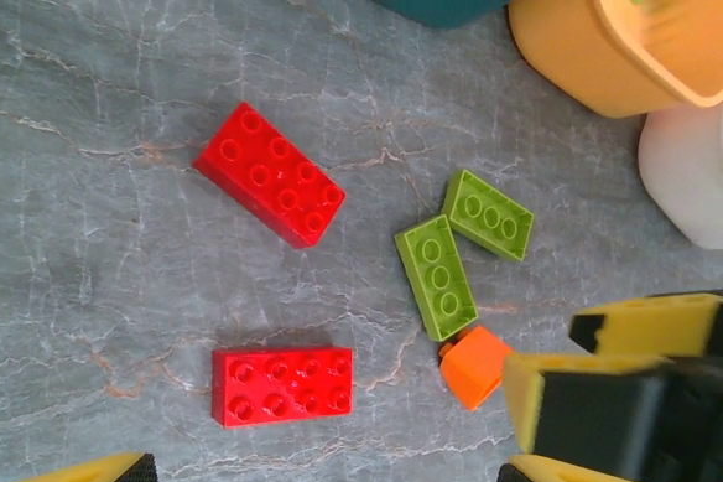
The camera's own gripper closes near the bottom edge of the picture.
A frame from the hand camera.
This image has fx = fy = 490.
finger-to-orange lego located at (x=471, y=366) gap = 19.4 cm
finger-to-orange container located at (x=625, y=56) gap = 30.0 cm
remaining fingertip advance to the green lego located at (x=427, y=247) = 18.7 cm
gripper line to the white container located at (x=680, y=157), vertical (wrist cam) = Up by 1.3 cm
lateral correction for the white container located at (x=680, y=157) = Right
remaining fingertip advance to the white container located at (x=680, y=157) = 28.7 cm
